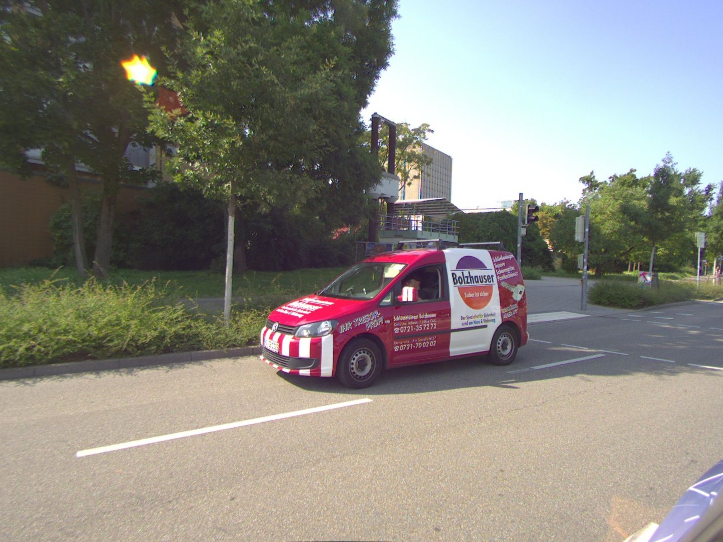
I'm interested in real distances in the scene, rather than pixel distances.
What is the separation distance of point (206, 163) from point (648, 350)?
28.3 feet

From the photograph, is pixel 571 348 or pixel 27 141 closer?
pixel 571 348

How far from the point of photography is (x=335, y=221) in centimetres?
1964

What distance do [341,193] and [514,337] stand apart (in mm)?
11128

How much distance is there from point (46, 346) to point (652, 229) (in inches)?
841

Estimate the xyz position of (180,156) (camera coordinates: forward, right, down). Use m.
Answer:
(8.03, -3.30, -2.01)

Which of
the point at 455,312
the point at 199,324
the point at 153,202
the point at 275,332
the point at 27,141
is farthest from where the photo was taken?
the point at 153,202

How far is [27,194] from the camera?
21112 mm

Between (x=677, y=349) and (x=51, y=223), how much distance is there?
25.0 metres

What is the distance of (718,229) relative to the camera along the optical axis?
2755 centimetres

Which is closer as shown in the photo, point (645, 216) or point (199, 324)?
point (199, 324)

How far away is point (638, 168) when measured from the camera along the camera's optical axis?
48.6 m

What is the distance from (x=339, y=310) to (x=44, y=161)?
11235 millimetres

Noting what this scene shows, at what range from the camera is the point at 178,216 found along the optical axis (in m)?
26.4

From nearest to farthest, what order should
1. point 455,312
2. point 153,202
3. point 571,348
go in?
point 455,312
point 571,348
point 153,202

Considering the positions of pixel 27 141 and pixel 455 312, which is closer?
pixel 455 312

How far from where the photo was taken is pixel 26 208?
21.1m

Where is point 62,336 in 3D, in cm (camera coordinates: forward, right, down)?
(604, -414, 87)

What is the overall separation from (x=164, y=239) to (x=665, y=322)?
2180cm

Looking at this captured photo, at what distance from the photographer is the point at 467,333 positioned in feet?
21.4

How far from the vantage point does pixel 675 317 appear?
13.9 m

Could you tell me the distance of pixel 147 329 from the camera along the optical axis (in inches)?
261

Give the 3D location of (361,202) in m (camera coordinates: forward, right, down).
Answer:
(17.90, -0.01, -2.65)
